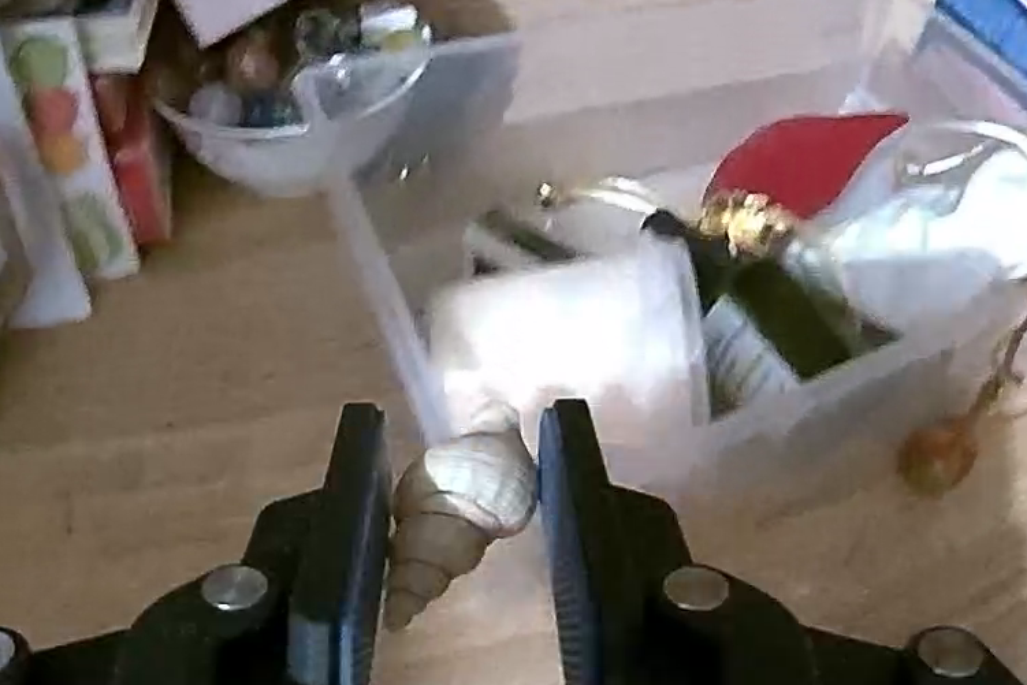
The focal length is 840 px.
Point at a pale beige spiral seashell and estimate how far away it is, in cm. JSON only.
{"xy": [458, 516], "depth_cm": 11.5}
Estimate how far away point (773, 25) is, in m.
0.313
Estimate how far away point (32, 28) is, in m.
0.214
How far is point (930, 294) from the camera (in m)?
0.220
